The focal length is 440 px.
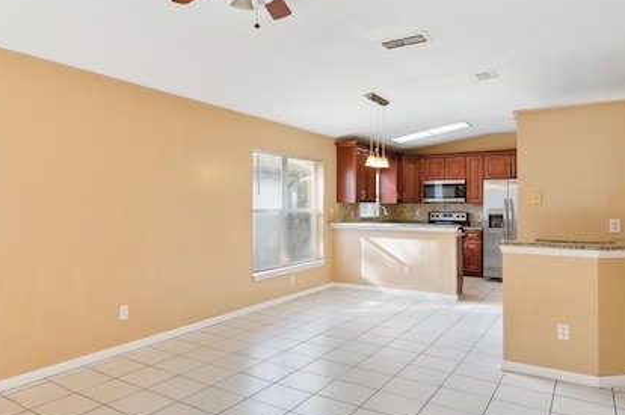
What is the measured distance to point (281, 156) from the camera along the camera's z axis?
235 inches

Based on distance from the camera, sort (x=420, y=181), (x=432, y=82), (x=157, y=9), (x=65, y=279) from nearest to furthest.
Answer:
(x=157, y=9) → (x=65, y=279) → (x=432, y=82) → (x=420, y=181)

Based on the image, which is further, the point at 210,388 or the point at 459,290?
the point at 459,290

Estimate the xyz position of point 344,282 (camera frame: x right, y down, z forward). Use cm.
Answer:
(48, 123, 715)

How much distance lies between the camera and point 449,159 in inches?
341

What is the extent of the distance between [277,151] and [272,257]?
1.42 meters

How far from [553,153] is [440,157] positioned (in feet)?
13.0

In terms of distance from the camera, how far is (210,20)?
9.22ft

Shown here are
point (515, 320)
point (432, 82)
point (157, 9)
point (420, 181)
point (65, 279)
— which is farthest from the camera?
point (420, 181)

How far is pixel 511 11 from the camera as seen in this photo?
301cm

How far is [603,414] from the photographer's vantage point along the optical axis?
119 inches

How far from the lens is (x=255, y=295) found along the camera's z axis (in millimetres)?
5396

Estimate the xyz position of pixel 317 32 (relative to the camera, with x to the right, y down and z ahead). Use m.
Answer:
(0.01, -1.22, 3.16)

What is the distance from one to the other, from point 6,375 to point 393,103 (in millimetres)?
4642

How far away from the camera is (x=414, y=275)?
261 inches

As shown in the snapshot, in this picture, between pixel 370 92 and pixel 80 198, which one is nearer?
pixel 80 198

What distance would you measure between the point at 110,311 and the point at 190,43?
2.29m

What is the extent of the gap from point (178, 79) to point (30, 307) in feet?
7.31

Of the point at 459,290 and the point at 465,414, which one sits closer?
the point at 465,414

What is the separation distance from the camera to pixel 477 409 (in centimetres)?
296

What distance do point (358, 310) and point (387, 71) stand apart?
2.93 meters

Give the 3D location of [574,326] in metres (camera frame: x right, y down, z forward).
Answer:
(1.93, 0.91, 3.59)

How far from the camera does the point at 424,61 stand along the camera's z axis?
3.90m
